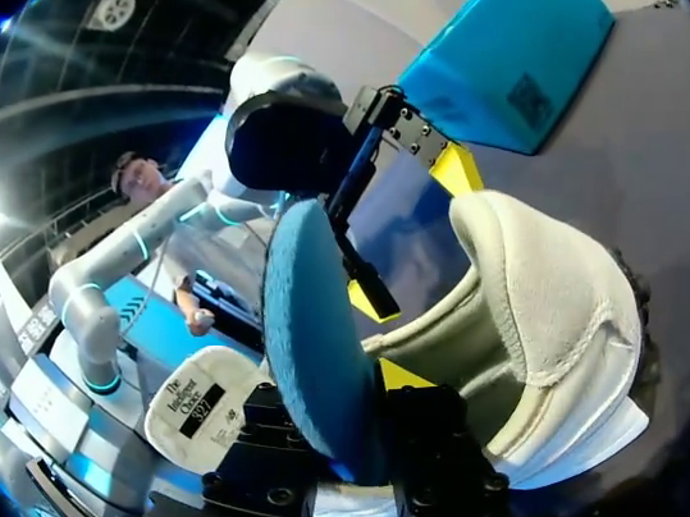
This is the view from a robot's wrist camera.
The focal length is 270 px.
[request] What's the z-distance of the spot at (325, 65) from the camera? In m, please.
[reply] approximately 1.380 m
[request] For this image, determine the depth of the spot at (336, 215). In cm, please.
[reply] approximately 21.3 cm
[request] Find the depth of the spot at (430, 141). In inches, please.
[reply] approximately 4.8 in
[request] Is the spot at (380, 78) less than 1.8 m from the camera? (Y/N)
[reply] Y
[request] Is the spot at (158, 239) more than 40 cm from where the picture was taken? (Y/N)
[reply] Y
